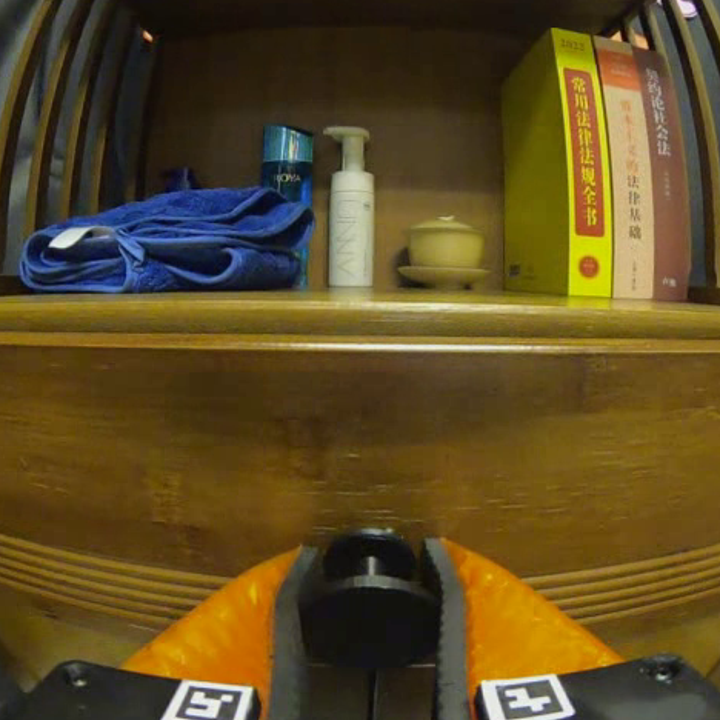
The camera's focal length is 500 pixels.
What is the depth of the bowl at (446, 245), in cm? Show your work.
Real size ≈ 8.3 cm
Opposite edges: (408, 241), (483, 241)
Size in pixels = 483 - 408 = 75 px
Depth = focal length * real size / size in pixels = 500 * 8.3 / 75 = 55.3 cm
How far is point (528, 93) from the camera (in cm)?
45.9
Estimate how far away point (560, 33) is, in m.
0.363
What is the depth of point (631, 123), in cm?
37.9
